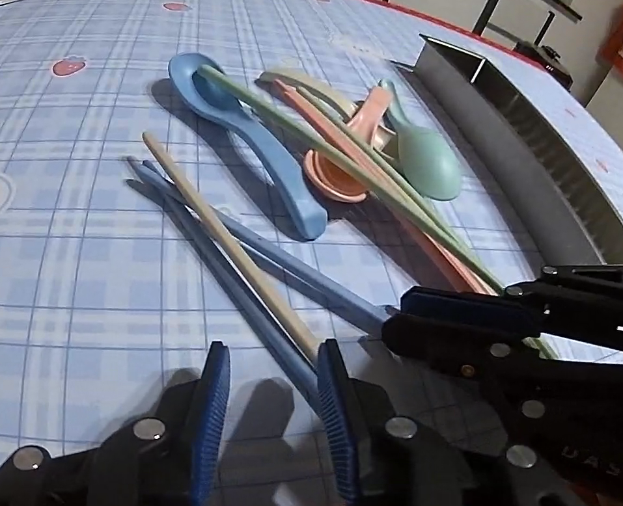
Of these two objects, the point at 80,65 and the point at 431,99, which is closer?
the point at 80,65

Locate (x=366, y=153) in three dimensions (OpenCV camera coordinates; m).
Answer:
(0.031, -0.055, 0.215)

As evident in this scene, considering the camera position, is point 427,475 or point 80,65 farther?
point 80,65

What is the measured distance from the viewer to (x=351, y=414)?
0.084 m

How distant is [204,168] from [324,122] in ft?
0.233

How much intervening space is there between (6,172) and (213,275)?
12.2cm

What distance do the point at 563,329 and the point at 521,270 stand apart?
0.092m

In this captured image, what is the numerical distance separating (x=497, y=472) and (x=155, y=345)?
0.381 feet

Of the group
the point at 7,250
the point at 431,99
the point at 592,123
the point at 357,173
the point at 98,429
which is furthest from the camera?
the point at 592,123

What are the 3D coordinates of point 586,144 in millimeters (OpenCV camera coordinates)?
(408, -158, 473)

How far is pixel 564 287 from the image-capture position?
0.151 meters

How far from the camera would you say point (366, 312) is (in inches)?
6.61

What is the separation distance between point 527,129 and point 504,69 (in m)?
0.287

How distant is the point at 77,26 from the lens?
26.1 cm

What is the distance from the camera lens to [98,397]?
0.114 metres

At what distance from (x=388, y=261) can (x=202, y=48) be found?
22.2 centimetres

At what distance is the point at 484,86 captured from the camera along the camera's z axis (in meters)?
0.385

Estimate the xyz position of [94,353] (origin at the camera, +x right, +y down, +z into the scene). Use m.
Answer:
(-0.075, 0.036, 0.123)

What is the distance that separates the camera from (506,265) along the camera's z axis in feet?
0.738

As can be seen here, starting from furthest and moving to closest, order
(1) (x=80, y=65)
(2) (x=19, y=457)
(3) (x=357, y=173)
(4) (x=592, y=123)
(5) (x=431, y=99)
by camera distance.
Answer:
(4) (x=592, y=123), (5) (x=431, y=99), (1) (x=80, y=65), (3) (x=357, y=173), (2) (x=19, y=457)

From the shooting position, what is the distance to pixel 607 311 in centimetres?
12.8

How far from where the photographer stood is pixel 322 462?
0.413 ft

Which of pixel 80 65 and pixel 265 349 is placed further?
pixel 80 65
